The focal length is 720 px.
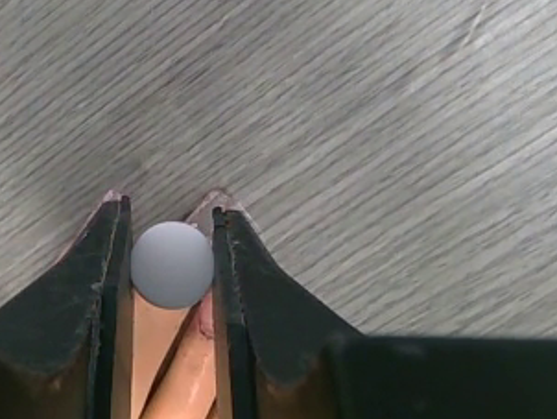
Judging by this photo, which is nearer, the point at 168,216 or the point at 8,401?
the point at 8,401

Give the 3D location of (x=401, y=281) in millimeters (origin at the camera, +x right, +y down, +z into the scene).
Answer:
(30, 18, 188)

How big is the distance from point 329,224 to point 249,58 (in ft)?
0.150

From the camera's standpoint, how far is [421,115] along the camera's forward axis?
17.6cm

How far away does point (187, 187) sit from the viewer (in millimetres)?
181

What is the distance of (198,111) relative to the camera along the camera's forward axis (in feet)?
0.576

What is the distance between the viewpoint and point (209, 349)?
7.12 inches

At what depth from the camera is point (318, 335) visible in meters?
0.084

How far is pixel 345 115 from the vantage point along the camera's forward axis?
176 millimetres

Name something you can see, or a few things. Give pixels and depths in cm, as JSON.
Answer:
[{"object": "round grey-white brush cap", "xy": [172, 264], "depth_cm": 12.7}]

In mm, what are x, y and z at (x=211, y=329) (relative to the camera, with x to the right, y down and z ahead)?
(-17, 29, 180)

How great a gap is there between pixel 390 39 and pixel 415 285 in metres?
0.062

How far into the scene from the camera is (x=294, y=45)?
0.560 feet

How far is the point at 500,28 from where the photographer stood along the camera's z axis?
17.0 cm

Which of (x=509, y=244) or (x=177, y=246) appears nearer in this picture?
(x=177, y=246)

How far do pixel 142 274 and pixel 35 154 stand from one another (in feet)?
0.225

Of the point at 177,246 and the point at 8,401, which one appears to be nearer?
the point at 8,401

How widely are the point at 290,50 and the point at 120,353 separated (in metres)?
0.100
